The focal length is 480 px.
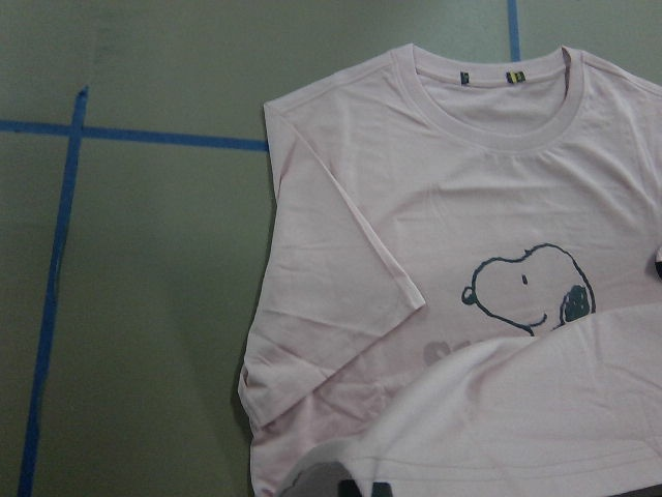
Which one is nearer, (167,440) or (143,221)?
(167,440)

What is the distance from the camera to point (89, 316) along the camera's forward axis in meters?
0.38

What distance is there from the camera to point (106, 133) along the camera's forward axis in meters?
0.41

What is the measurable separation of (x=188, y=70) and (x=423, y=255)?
267 mm

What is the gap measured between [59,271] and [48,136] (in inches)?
4.65

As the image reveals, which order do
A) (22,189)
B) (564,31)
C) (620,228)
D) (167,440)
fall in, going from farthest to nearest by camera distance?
(564,31) > (620,228) > (22,189) > (167,440)

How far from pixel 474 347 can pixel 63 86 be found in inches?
15.78

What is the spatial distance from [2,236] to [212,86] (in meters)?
0.21

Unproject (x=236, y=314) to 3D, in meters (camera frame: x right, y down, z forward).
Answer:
(-0.078, 0.052, 0.396)

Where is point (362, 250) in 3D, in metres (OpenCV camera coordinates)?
(0.027, -0.001, 0.415)

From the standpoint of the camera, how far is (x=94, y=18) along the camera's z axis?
433 millimetres

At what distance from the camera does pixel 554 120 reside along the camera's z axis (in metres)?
0.46

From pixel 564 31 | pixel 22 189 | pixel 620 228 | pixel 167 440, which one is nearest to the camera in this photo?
pixel 167 440

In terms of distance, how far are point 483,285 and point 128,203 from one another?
312 millimetres

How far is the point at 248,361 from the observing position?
0.39 meters

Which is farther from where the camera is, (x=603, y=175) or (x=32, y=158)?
(x=603, y=175)

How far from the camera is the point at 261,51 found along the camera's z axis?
44.4cm

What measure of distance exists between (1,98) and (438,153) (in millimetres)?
384

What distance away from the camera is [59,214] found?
0.40 metres

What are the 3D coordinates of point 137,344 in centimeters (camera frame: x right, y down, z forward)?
(-15.4, 7.4, 38.2)

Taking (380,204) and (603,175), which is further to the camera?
(603,175)

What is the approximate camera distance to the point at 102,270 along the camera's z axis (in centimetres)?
39.0

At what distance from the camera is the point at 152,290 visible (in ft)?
1.28
